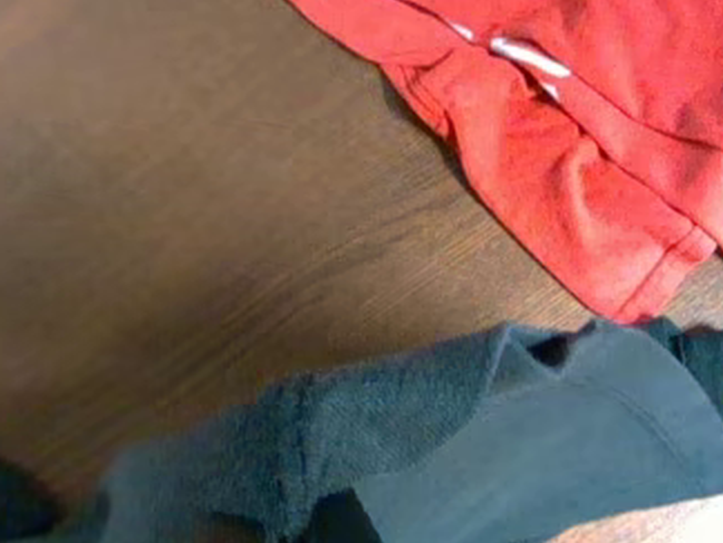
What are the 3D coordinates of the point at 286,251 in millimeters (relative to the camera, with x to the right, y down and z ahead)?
(-46, -12, 432)

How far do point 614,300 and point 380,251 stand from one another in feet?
0.423

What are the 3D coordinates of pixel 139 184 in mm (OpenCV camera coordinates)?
(-143, -56, 451)

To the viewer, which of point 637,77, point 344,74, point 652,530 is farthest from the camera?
point 344,74

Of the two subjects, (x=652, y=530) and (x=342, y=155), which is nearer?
(x=652, y=530)

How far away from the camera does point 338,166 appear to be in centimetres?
43.9

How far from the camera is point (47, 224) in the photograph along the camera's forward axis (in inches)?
17.80

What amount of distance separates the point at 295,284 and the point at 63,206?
16.5 cm

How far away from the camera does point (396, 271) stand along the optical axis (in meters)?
0.423

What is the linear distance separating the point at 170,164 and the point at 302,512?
402mm

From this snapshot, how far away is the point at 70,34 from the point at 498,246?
0.323m

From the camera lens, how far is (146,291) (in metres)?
0.436

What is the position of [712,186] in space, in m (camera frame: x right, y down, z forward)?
(0.185, -0.046, 0.402)

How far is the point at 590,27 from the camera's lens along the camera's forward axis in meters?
0.421

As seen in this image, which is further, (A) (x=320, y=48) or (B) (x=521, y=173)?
(A) (x=320, y=48)

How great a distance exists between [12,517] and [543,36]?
41.8 centimetres

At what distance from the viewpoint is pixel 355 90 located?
44.8 cm

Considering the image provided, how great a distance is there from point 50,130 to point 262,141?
0.149 meters

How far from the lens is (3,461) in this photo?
0.426 metres

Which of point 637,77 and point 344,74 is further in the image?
point 344,74

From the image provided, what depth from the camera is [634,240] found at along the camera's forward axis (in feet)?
1.336

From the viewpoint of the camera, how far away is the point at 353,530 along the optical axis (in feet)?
0.242

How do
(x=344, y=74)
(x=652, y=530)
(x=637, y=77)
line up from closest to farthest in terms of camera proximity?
(x=652, y=530), (x=637, y=77), (x=344, y=74)
